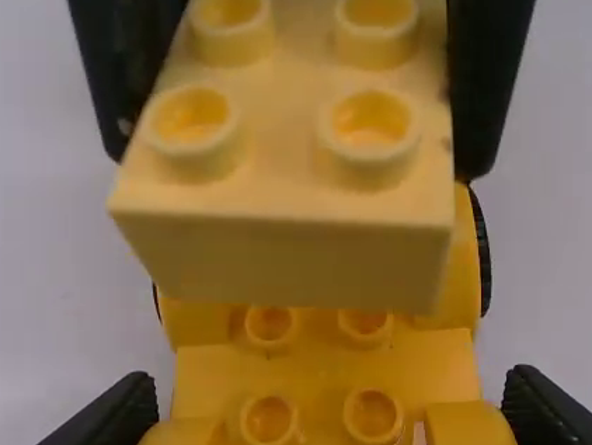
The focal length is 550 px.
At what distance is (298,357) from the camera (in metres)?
0.087

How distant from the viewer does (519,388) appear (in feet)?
0.265

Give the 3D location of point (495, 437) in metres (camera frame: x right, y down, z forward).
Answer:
(0.026, 0.028, 0.071)

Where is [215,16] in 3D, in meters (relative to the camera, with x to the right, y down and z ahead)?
(-0.009, -0.023, 0.060)

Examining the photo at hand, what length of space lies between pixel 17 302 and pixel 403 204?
11.0 centimetres

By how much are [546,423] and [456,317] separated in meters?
0.021

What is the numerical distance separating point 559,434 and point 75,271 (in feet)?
0.349

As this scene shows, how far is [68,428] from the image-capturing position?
0.073 meters

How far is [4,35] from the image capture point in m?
0.179

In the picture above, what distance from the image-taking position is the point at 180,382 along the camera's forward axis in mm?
88

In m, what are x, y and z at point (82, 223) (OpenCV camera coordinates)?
(-0.052, 0.000, 0.138)

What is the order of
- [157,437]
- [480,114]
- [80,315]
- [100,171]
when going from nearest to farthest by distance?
[480,114]
[157,437]
[80,315]
[100,171]

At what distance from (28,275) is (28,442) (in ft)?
0.124

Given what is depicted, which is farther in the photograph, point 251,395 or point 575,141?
point 575,141

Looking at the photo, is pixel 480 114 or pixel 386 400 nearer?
pixel 480 114

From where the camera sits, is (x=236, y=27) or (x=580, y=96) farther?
(x=580, y=96)

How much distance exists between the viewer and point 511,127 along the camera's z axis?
147 mm

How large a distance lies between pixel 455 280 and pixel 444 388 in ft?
0.055

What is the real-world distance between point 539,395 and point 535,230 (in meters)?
0.061

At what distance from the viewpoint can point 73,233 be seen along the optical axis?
0.447 ft

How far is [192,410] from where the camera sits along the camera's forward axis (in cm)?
8.5

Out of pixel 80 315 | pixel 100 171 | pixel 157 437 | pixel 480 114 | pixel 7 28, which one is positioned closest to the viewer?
pixel 480 114

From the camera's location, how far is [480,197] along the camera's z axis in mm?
135
